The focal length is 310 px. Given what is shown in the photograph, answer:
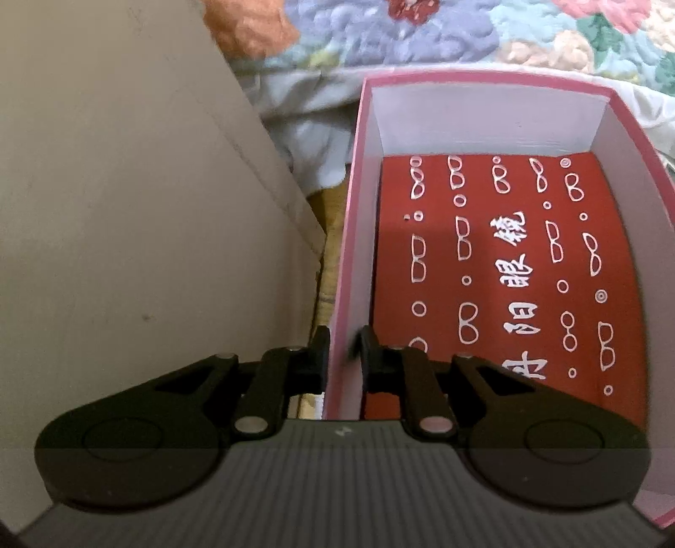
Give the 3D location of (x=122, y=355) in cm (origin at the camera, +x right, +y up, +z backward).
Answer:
(-7.5, -3.2, -8.5)

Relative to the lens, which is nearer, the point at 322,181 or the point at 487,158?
the point at 487,158

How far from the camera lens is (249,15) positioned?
14.4 centimetres

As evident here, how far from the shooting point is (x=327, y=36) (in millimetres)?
169

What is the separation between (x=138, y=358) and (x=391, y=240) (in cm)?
16.9

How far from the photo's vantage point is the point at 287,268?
20.9 centimetres

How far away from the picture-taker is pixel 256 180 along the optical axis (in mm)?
171

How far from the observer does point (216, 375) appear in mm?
78

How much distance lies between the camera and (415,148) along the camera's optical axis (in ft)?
0.81

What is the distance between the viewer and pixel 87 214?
7.3cm

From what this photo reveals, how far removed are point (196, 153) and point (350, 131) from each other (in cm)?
19.9

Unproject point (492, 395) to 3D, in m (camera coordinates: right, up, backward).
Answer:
(0.037, -0.033, -0.067)

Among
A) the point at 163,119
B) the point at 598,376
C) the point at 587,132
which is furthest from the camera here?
the point at 587,132

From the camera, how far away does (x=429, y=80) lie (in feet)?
0.63

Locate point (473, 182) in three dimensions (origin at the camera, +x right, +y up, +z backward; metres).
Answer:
(0.101, 0.063, -0.225)

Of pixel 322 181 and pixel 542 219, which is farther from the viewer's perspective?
pixel 322 181

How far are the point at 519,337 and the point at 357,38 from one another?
0.733ft

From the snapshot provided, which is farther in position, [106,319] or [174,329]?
[174,329]

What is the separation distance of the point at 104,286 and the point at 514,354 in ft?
0.68

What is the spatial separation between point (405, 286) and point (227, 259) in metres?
0.11

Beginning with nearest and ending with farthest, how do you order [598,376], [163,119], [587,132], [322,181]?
[163,119] → [598,376] → [587,132] → [322,181]

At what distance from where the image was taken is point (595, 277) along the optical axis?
170mm

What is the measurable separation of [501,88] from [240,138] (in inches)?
7.19
